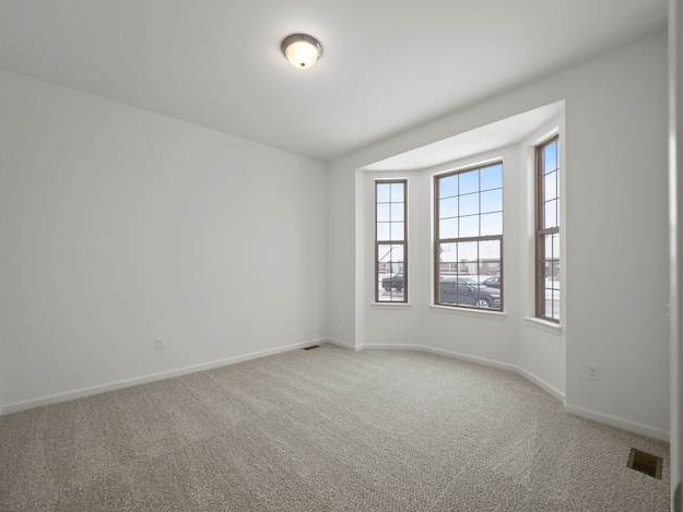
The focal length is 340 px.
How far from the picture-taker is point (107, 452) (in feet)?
7.53

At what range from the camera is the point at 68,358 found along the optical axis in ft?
10.3

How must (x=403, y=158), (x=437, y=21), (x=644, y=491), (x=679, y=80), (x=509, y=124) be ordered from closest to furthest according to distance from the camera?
(x=679, y=80) < (x=644, y=491) < (x=437, y=21) < (x=509, y=124) < (x=403, y=158)

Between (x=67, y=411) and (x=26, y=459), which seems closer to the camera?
(x=26, y=459)

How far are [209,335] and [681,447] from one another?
430cm

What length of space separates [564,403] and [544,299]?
43.6 inches

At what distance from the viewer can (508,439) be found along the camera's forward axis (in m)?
2.47

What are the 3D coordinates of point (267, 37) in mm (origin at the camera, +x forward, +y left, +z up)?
(2508, 552, 1621)

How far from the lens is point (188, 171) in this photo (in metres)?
3.93

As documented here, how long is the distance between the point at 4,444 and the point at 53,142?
2492 mm

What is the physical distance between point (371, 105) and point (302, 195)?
6.34ft

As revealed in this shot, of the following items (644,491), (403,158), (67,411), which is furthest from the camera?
(403,158)

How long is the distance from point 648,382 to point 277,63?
3777mm

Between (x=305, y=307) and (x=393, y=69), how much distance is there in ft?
11.1

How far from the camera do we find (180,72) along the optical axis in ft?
9.63

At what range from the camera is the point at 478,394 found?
3254 millimetres

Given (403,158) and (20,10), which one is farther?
(403,158)

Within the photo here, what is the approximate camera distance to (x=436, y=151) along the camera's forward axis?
13.7ft

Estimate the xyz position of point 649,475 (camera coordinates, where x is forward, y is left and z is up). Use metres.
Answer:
(2.07, -1.86, -1.33)

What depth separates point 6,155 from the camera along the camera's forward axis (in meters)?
2.87

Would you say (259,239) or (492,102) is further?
(259,239)

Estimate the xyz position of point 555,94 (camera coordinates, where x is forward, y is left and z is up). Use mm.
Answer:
(2959, -1857, 1405)

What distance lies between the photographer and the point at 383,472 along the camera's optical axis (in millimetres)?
2091
